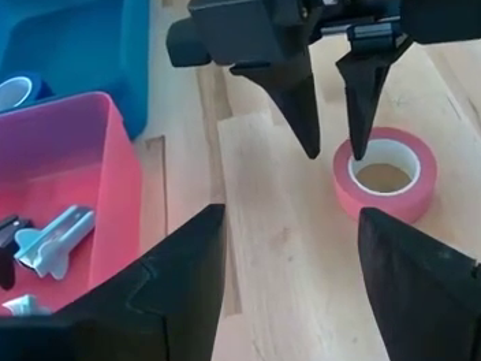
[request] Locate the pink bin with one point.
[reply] (119, 193)
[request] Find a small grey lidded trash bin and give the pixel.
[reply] Not found
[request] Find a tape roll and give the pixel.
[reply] (386, 175)
